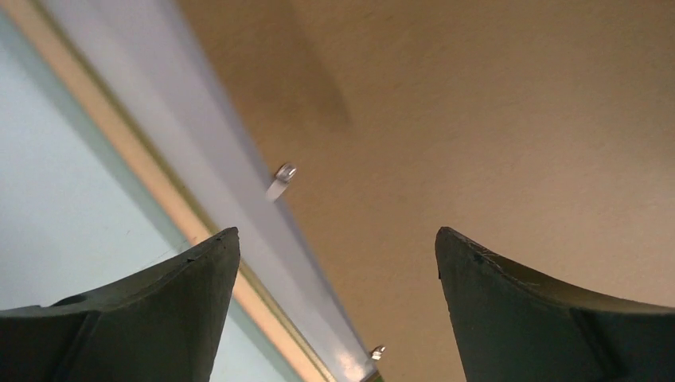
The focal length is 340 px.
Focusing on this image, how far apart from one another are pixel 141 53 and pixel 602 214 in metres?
0.323

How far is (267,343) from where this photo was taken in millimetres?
302

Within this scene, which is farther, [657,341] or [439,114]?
[439,114]

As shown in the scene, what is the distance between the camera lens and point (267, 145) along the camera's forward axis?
7.46 inches

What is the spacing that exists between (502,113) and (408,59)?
0.207ft

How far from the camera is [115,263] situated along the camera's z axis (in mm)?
247

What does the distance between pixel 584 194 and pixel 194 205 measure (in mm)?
265

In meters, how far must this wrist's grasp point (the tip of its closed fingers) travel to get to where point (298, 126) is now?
0.069

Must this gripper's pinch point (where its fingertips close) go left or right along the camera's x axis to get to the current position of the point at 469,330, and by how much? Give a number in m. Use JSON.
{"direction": "right", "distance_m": 0.043}

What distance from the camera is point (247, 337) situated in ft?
0.965

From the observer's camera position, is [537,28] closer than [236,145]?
Yes

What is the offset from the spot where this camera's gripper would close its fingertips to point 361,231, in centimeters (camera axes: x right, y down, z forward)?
(1.6, 0.6, 7.0)

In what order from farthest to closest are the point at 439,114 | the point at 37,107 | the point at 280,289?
1. the point at 280,289
2. the point at 37,107
3. the point at 439,114

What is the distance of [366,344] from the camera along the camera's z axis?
27.6 cm

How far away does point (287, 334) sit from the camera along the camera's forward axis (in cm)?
29.0

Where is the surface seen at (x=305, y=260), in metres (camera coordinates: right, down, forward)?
(-0.030, 0.059, 0.292)

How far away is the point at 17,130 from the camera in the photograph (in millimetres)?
214

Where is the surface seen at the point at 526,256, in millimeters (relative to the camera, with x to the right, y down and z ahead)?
(129, 45, 235)

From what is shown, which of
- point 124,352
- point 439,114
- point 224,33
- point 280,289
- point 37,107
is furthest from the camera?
point 280,289

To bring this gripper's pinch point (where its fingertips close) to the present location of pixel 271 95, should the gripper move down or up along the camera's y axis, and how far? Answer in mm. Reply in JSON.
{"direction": "up", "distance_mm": 69}

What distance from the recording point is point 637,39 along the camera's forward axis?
0.571 feet

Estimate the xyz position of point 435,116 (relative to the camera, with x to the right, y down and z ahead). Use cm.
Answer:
(5.3, -4.2, 19.1)

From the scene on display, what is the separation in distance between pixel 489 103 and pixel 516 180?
5.3 cm

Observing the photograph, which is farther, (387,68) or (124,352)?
(387,68)

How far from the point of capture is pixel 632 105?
19.0 centimetres

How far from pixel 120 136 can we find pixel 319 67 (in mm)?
145

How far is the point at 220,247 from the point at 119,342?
0.056 m
